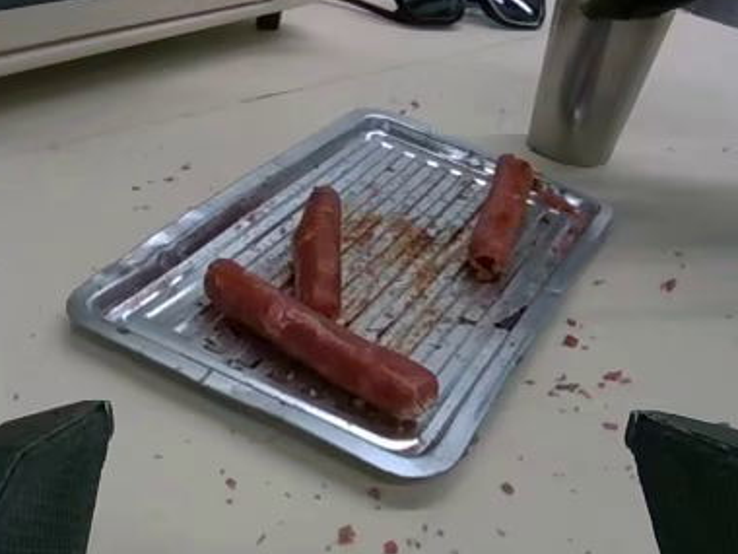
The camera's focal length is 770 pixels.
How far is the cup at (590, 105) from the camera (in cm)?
38.8
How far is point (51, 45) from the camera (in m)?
0.397
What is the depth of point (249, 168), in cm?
38.1
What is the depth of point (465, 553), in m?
0.208
